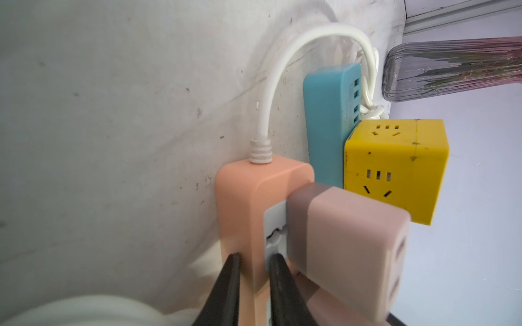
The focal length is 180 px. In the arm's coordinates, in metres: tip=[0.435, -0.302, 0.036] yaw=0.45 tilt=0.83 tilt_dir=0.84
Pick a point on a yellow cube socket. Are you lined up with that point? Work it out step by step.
Yellow cube socket: pixel (395, 152)
Spot straight below the gripper: (257, 264)
Offset right in the image ≈ 0.101 m
Offset up in the image ≈ 0.049 m
Image right, in the arm's axes = (cos(yaw), sin(yaw)) = (cos(0.45), sin(0.45)) = (0.900, 0.435)
Image up, in the arm's axes = (-sin(yaw), cos(yaw)) = (-0.435, 0.900)
Move = offset right · image right + offset up · image up = 0.101 · (0.900, 0.435) + 0.049 · (-0.435, 0.900) = (0.070, 0.088) m
New position = tip + move = (0.435, -0.302) + (0.070, 0.088) = (0.505, -0.214) m
Length of the move = √(0.070² + 0.088²) = 0.112 m
Lined up (within 0.02 m)? 0.112 ≥ 0.02, so no
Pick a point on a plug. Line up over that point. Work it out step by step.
Plug: pixel (332, 85)
Spot straight below the gripper: (257, 264)
Offset right in the image ≈ 0.082 m
Offset up in the image ≈ 0.095 m
Image right, in the arm's axes = (cos(yaw), sin(yaw)) = (cos(0.45), sin(0.45)) = (0.900, 0.435)
Image up, in the arm's axes = (-sin(yaw), cos(yaw)) = (-0.435, 0.900)
Move = offset right · image right + offset up · image up = 0.082 · (0.900, 0.435) + 0.095 · (-0.435, 0.900) = (0.032, 0.121) m
New position = tip + move = (0.435, -0.302) + (0.032, 0.121) = (0.467, -0.181) m
Length of the move = √(0.032² + 0.121²) = 0.125 m
Lined up before the move (within 0.02 m)? 0.125 ≥ 0.02, so no
